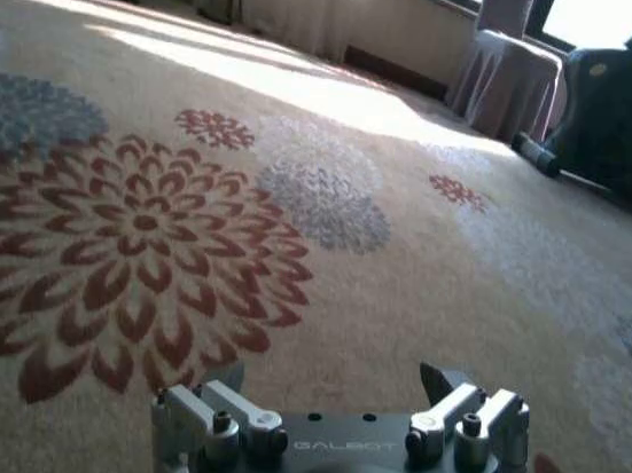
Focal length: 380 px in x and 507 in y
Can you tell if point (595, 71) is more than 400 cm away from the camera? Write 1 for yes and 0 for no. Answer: 0
